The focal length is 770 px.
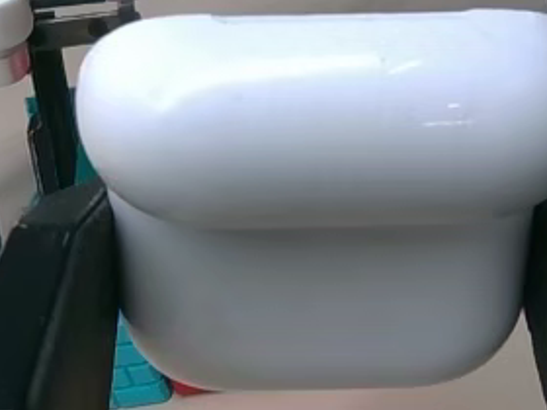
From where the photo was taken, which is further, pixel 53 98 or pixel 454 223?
pixel 53 98

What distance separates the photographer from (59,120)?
251mm

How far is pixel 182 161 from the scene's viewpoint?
0.072 meters

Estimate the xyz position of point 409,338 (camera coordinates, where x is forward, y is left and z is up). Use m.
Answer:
(0.091, -0.016, -0.015)

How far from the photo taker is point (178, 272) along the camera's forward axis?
0.088 meters

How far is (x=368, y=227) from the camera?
8.6 centimetres

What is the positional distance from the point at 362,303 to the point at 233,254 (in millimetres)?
16

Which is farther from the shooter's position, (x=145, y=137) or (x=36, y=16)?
(x=36, y=16)

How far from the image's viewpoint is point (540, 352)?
91 millimetres

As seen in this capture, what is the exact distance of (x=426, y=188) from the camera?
0.075m

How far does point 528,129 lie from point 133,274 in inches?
1.82

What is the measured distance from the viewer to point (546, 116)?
0.239ft

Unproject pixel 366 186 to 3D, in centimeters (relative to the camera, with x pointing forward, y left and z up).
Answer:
(7.5, -0.9, 0.2)

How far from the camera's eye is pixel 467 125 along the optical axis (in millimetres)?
72

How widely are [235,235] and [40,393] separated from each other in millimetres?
30
